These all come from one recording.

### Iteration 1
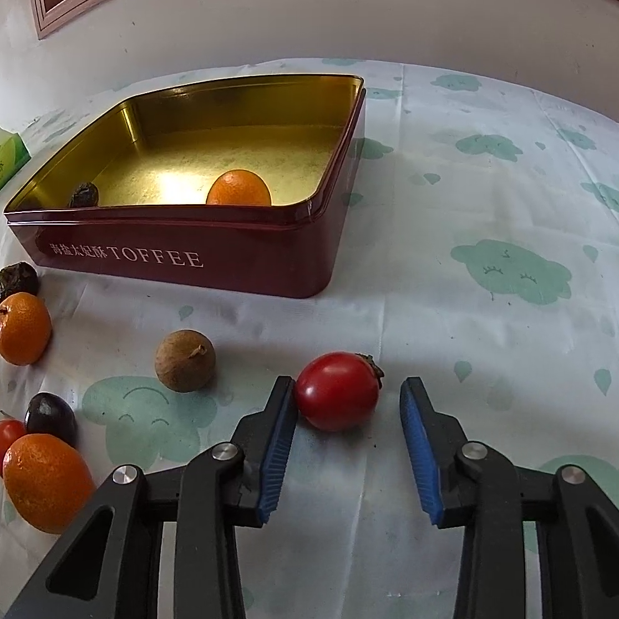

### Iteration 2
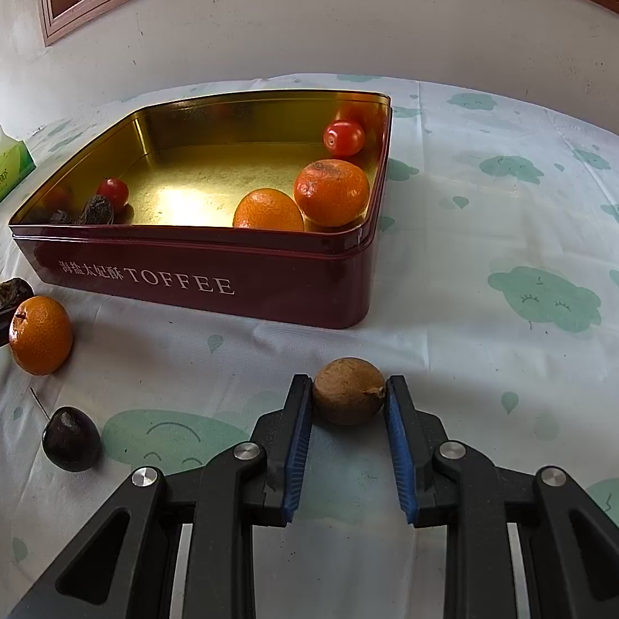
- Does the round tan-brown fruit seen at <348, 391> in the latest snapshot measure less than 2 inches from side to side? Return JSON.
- {"value": true}
